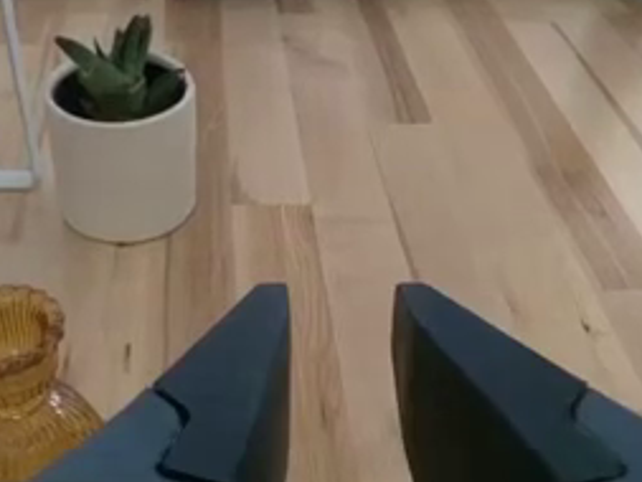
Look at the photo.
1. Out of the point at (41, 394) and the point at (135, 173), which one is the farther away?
The point at (135, 173).
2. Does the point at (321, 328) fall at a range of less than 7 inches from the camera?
No.
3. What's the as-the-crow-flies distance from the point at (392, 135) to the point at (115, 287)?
Around 8.4 inches.
